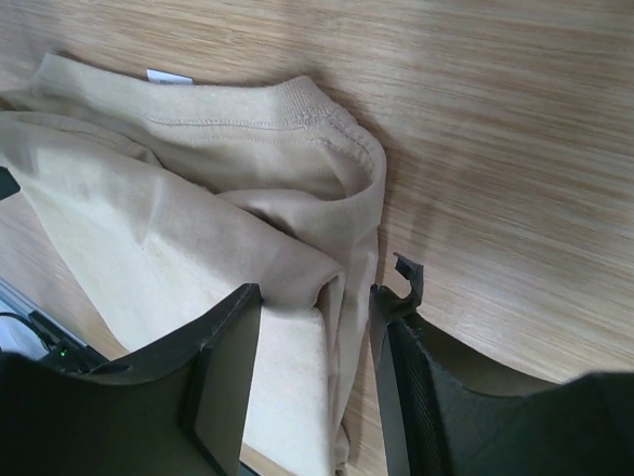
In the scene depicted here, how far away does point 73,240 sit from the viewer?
25.8 cm

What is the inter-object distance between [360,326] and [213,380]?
106 mm

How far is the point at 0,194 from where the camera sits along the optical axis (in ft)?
0.688

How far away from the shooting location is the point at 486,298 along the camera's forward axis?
156mm

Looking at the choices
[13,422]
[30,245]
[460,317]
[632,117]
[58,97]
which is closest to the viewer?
[13,422]

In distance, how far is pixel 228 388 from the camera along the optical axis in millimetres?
102

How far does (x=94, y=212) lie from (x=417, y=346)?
0.592 ft

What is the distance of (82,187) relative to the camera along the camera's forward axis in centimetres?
20.7

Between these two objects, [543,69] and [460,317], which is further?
[460,317]

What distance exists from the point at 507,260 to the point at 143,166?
163mm

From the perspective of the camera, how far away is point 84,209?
0.701 feet

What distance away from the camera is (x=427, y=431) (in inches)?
2.92

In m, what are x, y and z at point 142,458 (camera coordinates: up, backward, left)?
(-0.032, -0.060, 0.025)

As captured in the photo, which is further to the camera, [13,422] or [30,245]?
[30,245]

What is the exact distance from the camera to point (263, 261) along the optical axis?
0.522ft

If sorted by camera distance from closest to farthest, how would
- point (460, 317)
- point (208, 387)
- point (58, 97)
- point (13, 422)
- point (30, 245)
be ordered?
point (13, 422)
point (208, 387)
point (460, 317)
point (58, 97)
point (30, 245)

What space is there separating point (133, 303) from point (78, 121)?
0.382ft

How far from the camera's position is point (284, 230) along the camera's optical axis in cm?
16.5

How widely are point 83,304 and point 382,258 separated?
1.283 feet

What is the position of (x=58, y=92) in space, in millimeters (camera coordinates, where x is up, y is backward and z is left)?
(85, -248, 151)

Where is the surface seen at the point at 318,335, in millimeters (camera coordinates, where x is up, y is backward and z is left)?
(-37, -159, -1)

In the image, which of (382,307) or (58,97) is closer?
(382,307)

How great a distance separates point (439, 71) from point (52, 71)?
0.227m
